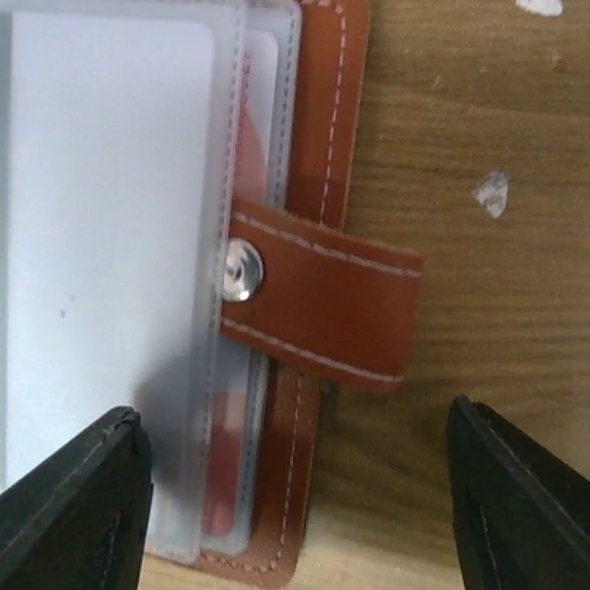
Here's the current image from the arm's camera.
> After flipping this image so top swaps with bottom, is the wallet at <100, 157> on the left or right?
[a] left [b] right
[a] left
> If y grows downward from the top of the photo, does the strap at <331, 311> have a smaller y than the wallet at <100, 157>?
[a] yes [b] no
[b] no
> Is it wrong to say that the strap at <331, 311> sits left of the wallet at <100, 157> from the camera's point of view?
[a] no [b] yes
[b] yes
